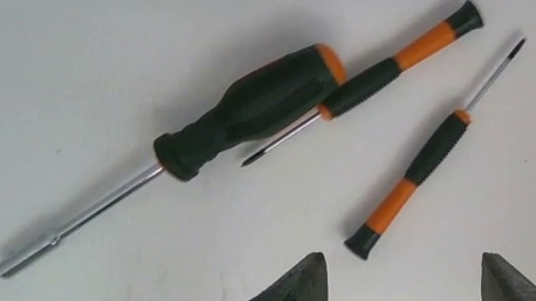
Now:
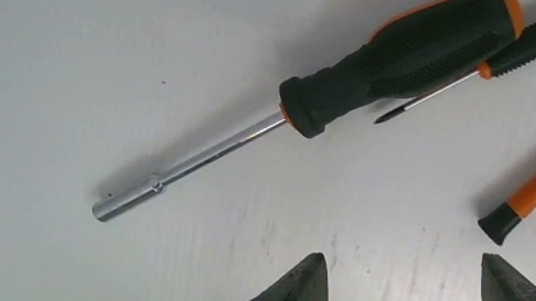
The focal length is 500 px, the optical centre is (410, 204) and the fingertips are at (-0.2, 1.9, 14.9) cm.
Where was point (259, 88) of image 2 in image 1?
[139, 147]
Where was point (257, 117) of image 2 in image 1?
[138, 171]
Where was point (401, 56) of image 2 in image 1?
[244, 105]
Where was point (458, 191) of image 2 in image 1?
[323, 219]
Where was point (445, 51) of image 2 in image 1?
[279, 98]
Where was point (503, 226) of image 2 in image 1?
[365, 243]
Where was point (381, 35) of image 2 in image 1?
[230, 91]
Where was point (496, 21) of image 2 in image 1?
[318, 70]
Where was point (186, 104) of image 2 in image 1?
[76, 166]
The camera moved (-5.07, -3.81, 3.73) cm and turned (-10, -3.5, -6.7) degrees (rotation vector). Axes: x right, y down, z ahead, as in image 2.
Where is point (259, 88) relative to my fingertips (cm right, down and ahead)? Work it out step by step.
Match in image 1: (139, 147)
Lens distortion: small
With the camera's turn undone = (139, 147) rotated by (10, 3.5, 6.7) degrees = (181, 29)
Disparity in x = 181 − 259 = -78 px
Pixels from centre = 181 − 410 = -229 px
Depth = (focal length × move right − pixels from centre × move ahead) / disparity = (500 × (-5.07) − (-229) × 3.73) / (-78) = (-2535 − (-854.17)) / (-78) = -1680.83 / (-78) = 21.5 cm
Right of the camera = (x − centre x) × depth / focal length = (259 − 410) × 21.5 / 500 = -6.5 cm
Down from the camera = (y − centre y) × depth / focal length = (88 − 204) × 21.5 / 500 = -5.0 cm
Offset = (right, down, depth) − fingertips = (-6.5, -5.0, 21.5) − (-0.2, 1.9, 14.9) = (-6.3, -6.9, 6.6) cm
Is that point where the fingertips would close? no
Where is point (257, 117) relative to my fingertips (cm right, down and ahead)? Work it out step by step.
Match in image 1: (138, 171)
Lens distortion: small
With the camera's turn undone = (138, 171) rotated by (10, 3.5, 6.7) degrees = (179, 54)
Disparity in x = 179 − 257 = -78 px
Pixels from centre = 179 − 410 = -231 px
Depth = (focal length × move right − pixels from centre × move ahead) / disparity = (500 × (-5.07) − (-231) × 3.73) / (-78) = (-2535 − (-861.63)) / (-78) = -1673.37 / (-78) = 21.5 cm
Right of the camera = (x − centre x) × depth / focal length = (257 − 410) × 21.5 / 500 = -6.6 cm
Down from the camera = (y − centre y) × depth / focal length = (117 − 204) × 21.5 / 500 = -3.7 cm
Offset = (right, down, depth) − fingertips = (-6.6, -3.7, 21.5) − (-0.2, 1.9, 14.9) = (-6.4, -5.6, 6.6) cm
Is that point where the fingertips would close? no
